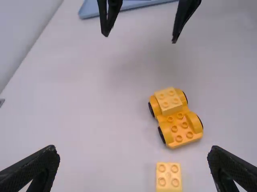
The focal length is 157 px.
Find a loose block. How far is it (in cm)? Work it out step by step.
Location: (169, 176)
Edges: (156, 177), (181, 177)
Size in pixels = 181 - 156 = 25 px
Actual size ~ 3.2 cm
Distance from the camera = focal length * actual size / size in pixels = 157 * 3.2 / 25 = 20.1 cm
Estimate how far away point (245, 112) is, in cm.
23.7
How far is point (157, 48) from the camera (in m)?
0.370
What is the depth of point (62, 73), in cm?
40.3
